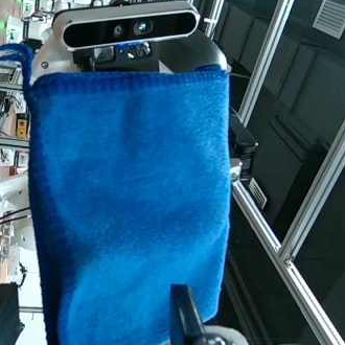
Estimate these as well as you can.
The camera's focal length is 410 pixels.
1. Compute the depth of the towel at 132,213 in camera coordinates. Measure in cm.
17.1
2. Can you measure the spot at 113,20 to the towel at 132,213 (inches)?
7.4
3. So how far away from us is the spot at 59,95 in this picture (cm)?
14.8
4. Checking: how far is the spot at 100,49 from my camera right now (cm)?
33.2
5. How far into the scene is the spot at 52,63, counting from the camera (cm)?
29.8
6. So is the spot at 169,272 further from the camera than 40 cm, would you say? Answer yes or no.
no
